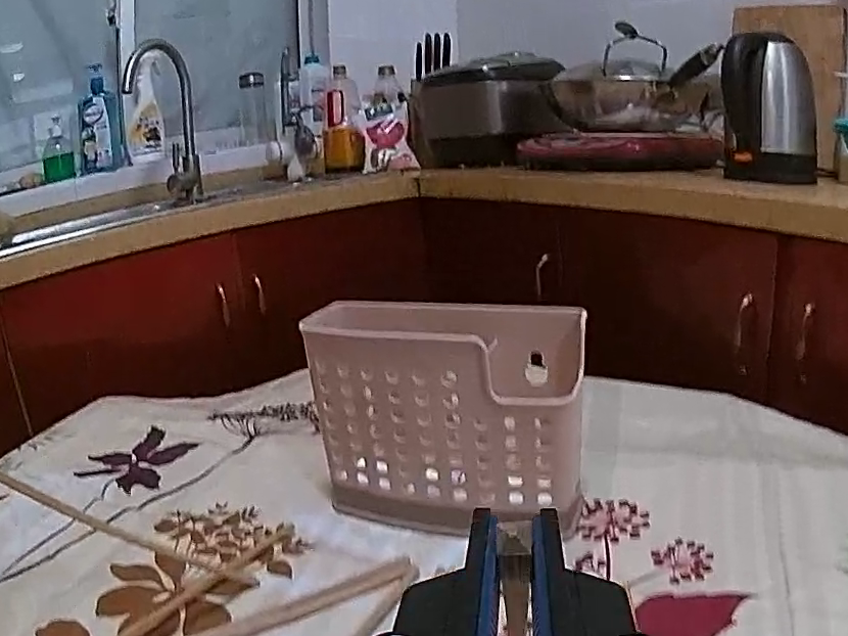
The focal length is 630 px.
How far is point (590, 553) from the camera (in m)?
0.404
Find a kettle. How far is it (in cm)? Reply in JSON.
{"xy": [767, 89], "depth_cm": 77.3}
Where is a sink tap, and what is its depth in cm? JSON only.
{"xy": [188, 173], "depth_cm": 121.4}
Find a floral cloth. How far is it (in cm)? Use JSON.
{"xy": [790, 551], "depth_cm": 38.5}
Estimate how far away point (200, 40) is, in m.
1.404
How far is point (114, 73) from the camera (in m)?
1.227
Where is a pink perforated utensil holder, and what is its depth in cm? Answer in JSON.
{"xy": [450, 412], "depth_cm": 39.1}
